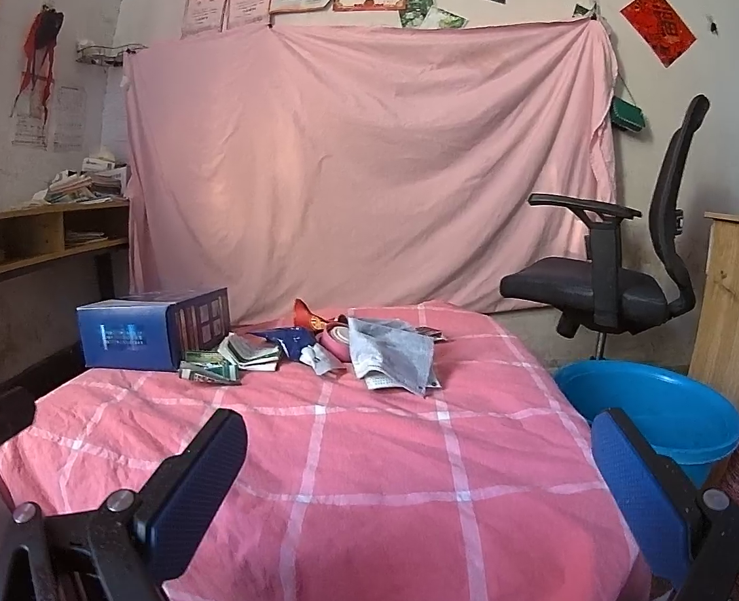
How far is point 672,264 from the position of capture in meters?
0.67

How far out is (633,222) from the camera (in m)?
1.28

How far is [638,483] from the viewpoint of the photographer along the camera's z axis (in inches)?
2.71

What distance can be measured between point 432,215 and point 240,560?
4.151ft

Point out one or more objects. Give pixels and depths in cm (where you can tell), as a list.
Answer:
- blue plastic tub (660, 416): 44.5 cm
- grey crumpled bag (392, 357): 35.8 cm
- pink checked cloth (382, 472): 25.5 cm
- blue box (150, 328): 38.5 cm
- black office chair (621, 275)

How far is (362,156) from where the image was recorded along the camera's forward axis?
1318mm

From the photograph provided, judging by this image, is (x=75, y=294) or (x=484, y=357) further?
(x=75, y=294)

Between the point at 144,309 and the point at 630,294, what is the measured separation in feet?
2.90

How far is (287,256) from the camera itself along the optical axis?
4.618 ft

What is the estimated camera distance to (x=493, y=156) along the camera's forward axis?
1.28 meters

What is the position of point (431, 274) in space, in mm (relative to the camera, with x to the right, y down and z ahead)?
(211, -89, 1366)

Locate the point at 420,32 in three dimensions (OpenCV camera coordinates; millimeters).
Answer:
(156, -960, 1197)

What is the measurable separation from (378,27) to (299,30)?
293 millimetres

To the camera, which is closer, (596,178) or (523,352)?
(523,352)

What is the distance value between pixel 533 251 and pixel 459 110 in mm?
555

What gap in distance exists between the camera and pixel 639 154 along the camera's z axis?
121.9 cm

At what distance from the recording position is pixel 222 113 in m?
1.29

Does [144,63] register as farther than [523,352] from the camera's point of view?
Yes
